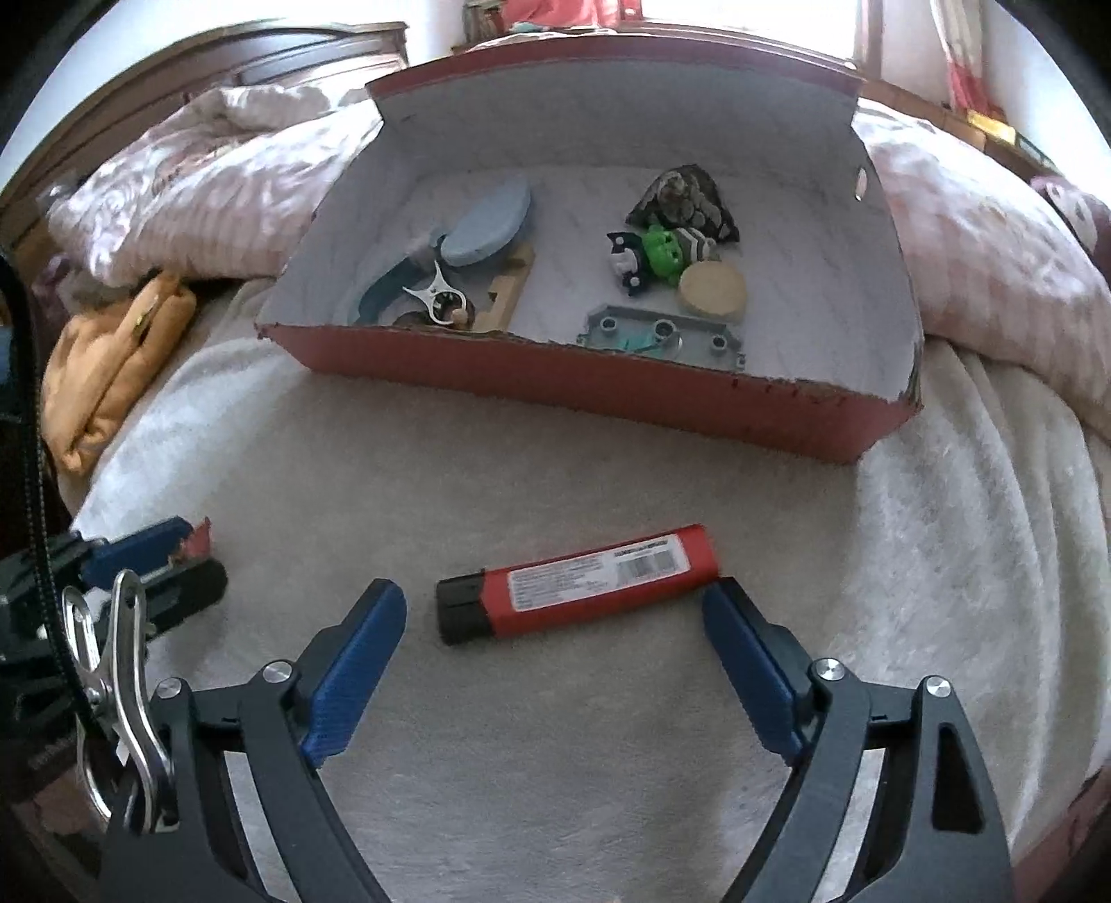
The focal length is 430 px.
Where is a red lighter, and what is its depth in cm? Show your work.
Location: (630, 575)
Endpoints: (569, 556), (583, 620)
Span in pixels = √((583 − 569)² + (620 − 556)²) = 66 px
Physical span ≈ 1.8 cm
Depth = focal length × physical span ÷ span in pixels = 430 × 1.8 ÷ 66 = 11.7 cm
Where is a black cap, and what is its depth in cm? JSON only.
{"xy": [460, 612], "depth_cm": 11.2}
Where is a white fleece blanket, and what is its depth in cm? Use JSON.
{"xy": [596, 763], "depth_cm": 9.3}
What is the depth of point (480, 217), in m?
0.189
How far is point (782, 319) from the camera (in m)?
0.160
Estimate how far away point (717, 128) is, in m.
0.160
